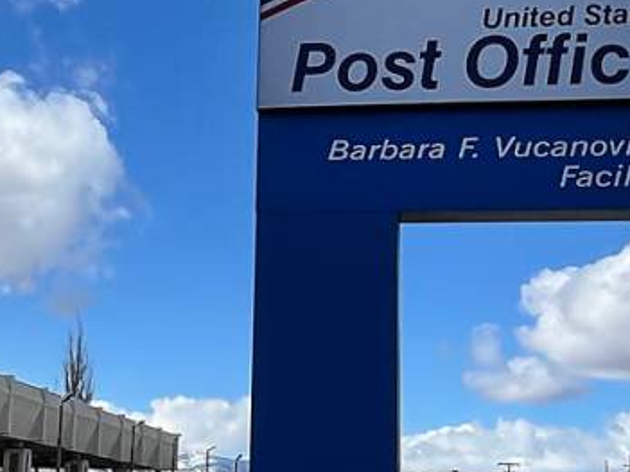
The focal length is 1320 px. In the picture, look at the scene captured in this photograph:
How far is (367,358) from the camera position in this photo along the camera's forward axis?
426 inches

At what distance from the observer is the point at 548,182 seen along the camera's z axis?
1097 centimetres

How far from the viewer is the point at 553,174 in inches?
432

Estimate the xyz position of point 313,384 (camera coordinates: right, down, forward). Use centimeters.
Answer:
(-2, 119, 1078)

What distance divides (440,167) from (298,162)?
3.91 ft

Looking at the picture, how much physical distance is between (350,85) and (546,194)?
74.4 inches

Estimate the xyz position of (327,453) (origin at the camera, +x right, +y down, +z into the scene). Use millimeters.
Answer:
(86, 1703, 10612)

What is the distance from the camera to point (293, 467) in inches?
418

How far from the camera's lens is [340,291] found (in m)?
11.0

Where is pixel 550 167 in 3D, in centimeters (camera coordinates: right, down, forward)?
(189, -56, 1098)

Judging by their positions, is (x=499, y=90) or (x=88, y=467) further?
(x=88, y=467)

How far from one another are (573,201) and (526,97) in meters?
0.96

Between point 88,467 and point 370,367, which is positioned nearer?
point 370,367

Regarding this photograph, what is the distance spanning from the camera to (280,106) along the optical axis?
1144 cm

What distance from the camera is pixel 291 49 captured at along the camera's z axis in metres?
11.6

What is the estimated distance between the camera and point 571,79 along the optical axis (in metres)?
11.2

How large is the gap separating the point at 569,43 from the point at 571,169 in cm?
113

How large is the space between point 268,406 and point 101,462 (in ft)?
196

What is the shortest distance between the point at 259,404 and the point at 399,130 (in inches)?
102

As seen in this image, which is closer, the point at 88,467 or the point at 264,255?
the point at 264,255

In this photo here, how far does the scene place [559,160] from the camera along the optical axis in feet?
36.0
